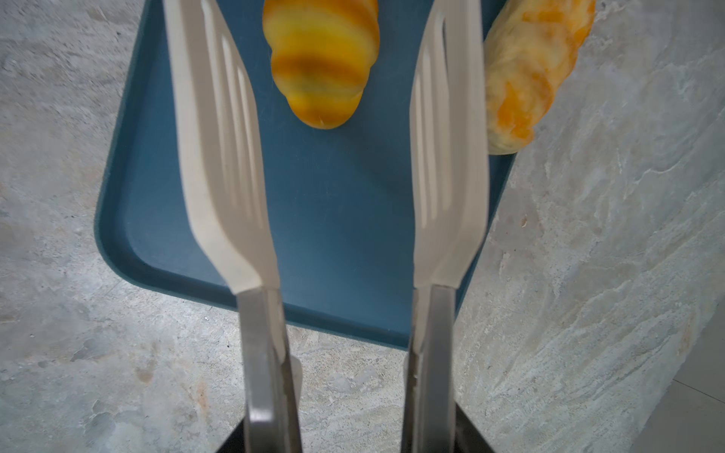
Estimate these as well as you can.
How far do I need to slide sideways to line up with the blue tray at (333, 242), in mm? Left: 10 mm.
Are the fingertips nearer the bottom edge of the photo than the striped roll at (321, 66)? Yes.
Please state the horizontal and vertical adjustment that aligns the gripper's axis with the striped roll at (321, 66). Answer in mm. Left: 13 mm, then up: 106 mm.
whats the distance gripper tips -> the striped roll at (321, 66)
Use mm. 150 mm.
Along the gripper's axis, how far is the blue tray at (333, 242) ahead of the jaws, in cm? 11.5 cm.
